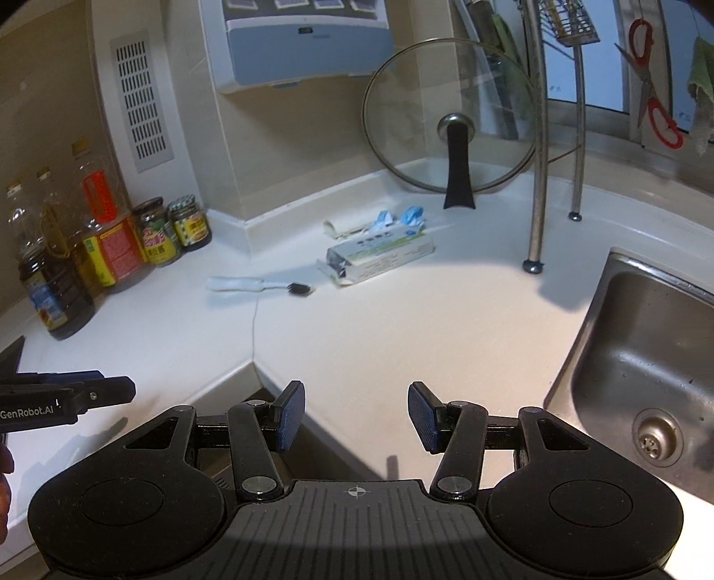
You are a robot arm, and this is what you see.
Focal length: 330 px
how much deeper in the frame is the spot at x=252, y=231 than the spot at x=85, y=442
In cm, please.

24.6 cm

